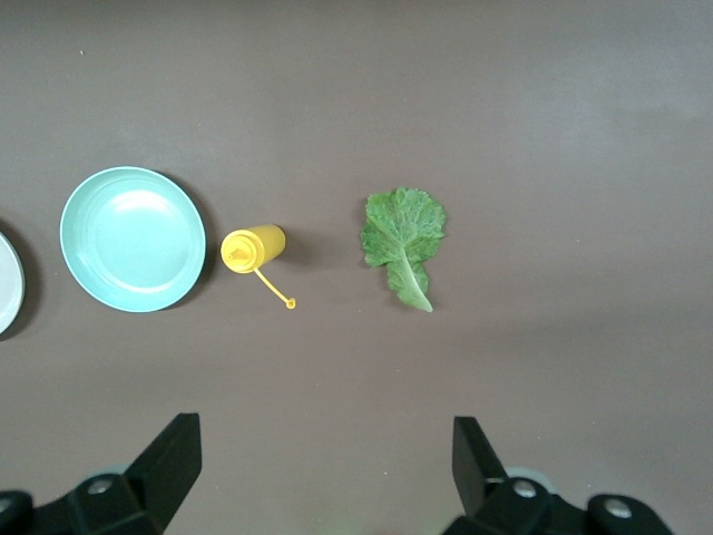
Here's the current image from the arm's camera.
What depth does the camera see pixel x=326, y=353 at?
roughly 635 millimeters
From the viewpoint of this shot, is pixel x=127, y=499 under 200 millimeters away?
yes
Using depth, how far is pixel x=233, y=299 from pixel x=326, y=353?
roughly 157 millimeters
